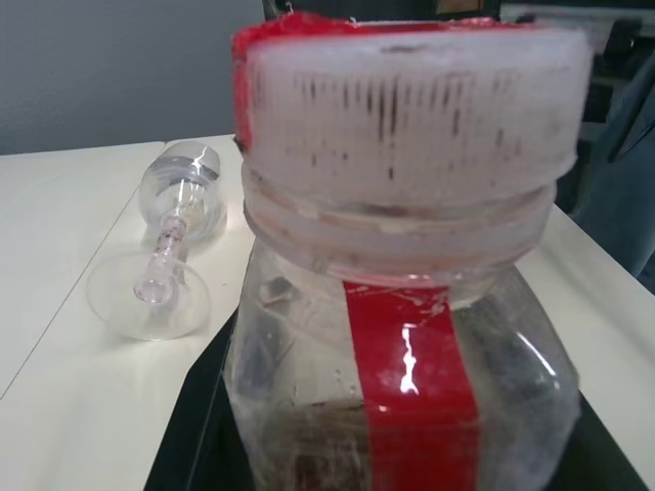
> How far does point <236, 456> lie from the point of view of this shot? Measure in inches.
About 2.5 inches
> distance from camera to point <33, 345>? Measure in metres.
About 0.252 metres
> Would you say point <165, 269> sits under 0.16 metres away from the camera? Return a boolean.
False
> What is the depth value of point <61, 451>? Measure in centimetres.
About 19.4 centimetres
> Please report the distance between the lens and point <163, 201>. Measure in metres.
About 0.343 metres
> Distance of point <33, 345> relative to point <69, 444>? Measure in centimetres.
About 8.8 centimetres
